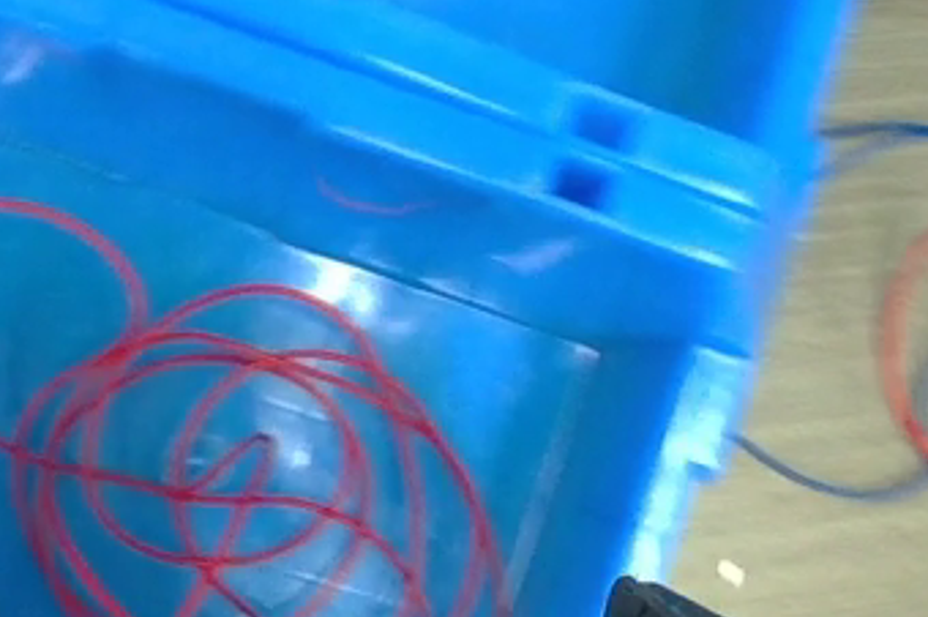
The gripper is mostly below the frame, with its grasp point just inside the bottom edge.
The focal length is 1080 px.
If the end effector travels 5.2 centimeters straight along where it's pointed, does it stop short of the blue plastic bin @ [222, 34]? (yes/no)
Yes
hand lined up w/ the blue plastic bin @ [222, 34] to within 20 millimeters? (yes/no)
No
